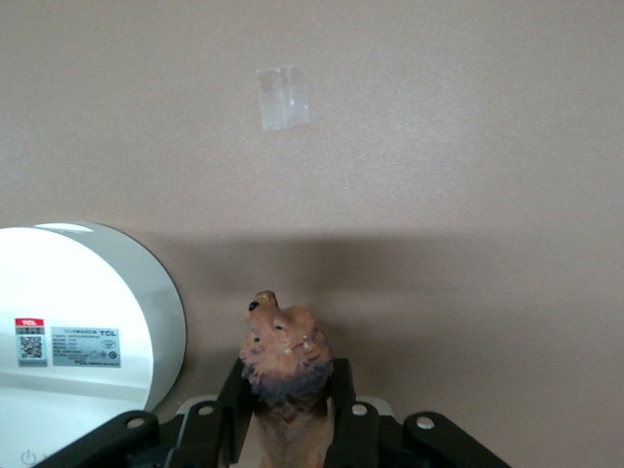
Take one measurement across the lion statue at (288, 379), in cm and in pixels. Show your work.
Physical size ≈ 3.1 cm
Edges: (245, 379), (329, 379)
Size in the image = 329 − 245 = 84 px
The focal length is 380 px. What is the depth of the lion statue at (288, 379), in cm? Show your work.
Depth = focal length × physical size / size in the image = 380 × 3.1 / 84 = 14.0 cm
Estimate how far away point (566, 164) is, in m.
0.18
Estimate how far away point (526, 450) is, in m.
0.20
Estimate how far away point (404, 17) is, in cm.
17.8
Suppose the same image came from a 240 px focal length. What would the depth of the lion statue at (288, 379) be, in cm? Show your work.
Depth = focal length × physical size / size in the image = 240 × 3.1 / 84 = 8.9 cm
